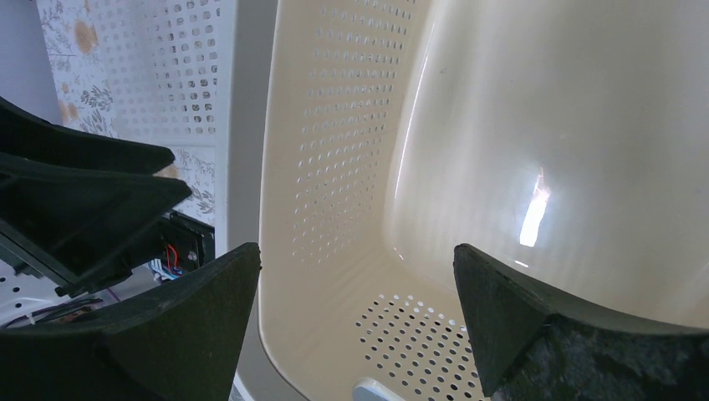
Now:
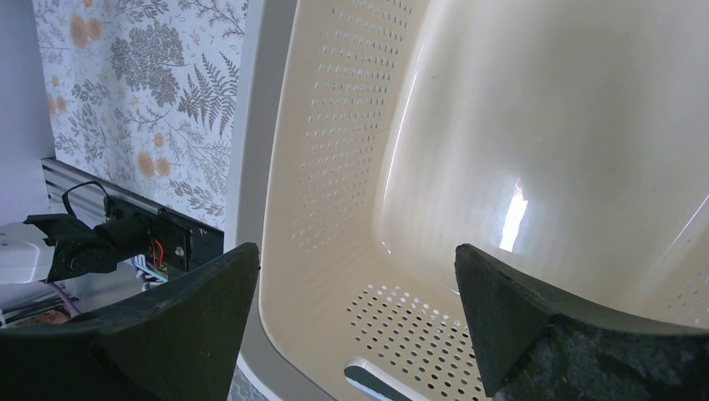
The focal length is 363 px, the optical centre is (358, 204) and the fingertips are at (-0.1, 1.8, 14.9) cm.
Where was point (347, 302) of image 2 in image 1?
[356, 315]
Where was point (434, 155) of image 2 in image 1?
[445, 154]
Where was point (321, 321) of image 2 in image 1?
[328, 338]
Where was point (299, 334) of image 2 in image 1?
[304, 354]
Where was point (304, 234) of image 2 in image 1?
[307, 236]
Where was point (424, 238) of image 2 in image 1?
[438, 242]
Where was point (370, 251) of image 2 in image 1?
[382, 257]
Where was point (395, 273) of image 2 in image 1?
[409, 281]
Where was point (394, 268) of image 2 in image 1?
[407, 276]
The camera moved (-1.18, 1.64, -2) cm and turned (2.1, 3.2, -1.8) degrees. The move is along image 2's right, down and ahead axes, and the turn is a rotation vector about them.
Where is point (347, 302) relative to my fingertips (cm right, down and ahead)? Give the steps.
Match in image 1: (356, 315)
Lens distortion: small
Corrected for the turn = (356, 315) rotated by (-2.1, -3.2, 1.8) degrees = (332, 330)
Parallax in y = 330 - 302 = 28 px
Pixels from centre = 330 - 204 = 126 px
Depth = (focal length · move down - pixels from centre · move ahead) / parallax = (363 · 1.64 - 126 · (-2)) / 28 = (595.32 - (-252)) / 28 = 847.32 / 28 = 30.3 cm
Right of the camera = (x - centre x) · depth / focal length = (347 - 358) · 30.3 / 363 = -0.9 cm
Down from the camera = (y - centre y) · depth / focal length = (302 - 204) · 30.3 / 363 = 8.2 cm
Offset = (right, down, depth) - fingertips = (-0.9, 8.2, 30.3) - (-0.1, 1.8, 14.9) = (-0.8, 6.4, 15.4) cm
Would closing now pinch that exact spot? no
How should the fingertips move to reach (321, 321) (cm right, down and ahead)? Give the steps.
Match in image 1: (328, 338)
Lens distortion: small
Corrected for the turn = (328, 338) rotated by (-2.1, -3.2, 1.8) degrees = (302, 353)
Parallax in y = 353 - 321 = 32 px
Pixels from centre = 353 - 204 = 149 px
Depth = (focal length · move down - pixels from centre · move ahead) / parallax = (363 · 1.64 - 149 · (-2)) / 32 = (595.32 - (-298)) / 32 = 893.32 / 32 = 27.9 cm
Right of the camera = (x - centre x) · depth / focal length = (321 - 358) · 27.9 / 363 = -2.8 cm
Down from the camera = (y - centre y) · depth / focal length = (321 - 204) · 27.9 / 363 = 9.0 cm
Offset = (right, down, depth) - fingertips = (-2.8, 9.0, 27.9) - (-0.1, 1.8, 14.9) = (-2.7, 7.2, 13.0) cm
Would closing now pinch that exact spot? no
